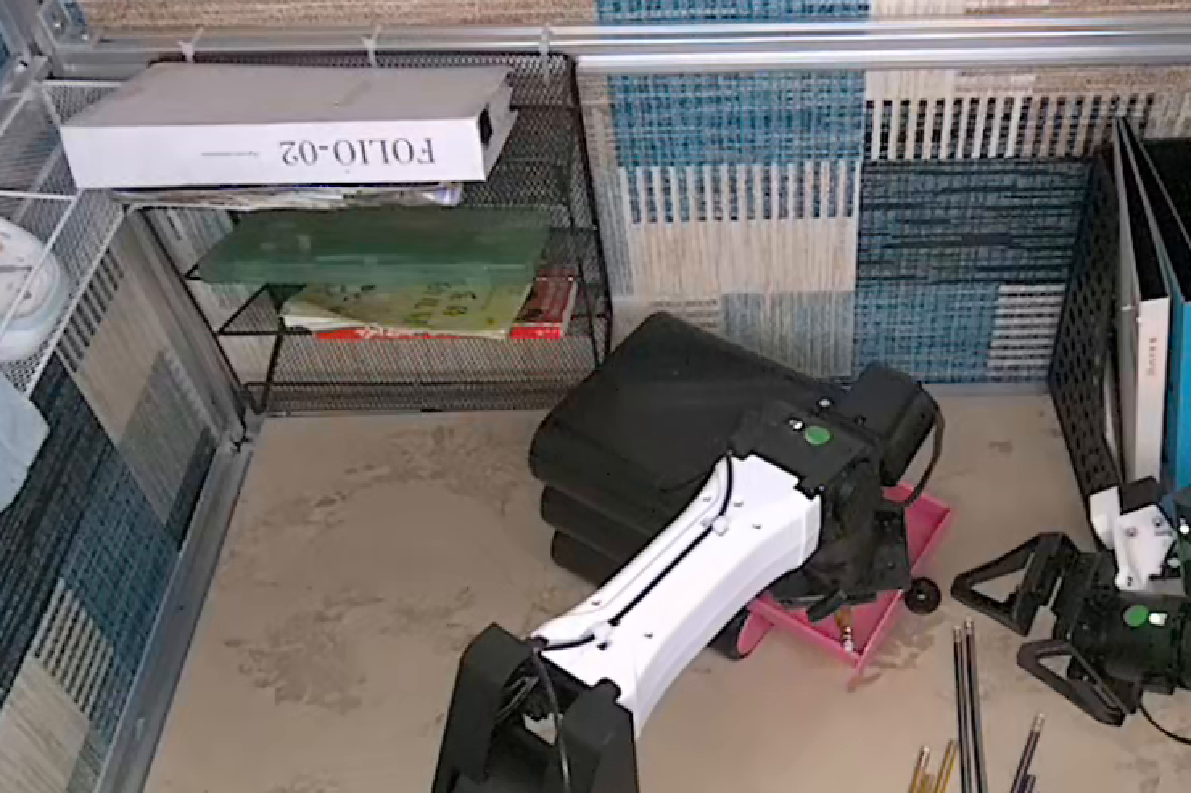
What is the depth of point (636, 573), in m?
0.64
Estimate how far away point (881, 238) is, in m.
1.14
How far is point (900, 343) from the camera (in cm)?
123.2
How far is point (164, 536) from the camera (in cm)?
115.3
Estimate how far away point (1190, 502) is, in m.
0.69
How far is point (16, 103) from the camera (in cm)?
89.5
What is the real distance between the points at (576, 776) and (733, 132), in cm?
65.9
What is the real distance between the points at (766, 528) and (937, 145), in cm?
53.6
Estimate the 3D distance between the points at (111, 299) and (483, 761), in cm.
70.5
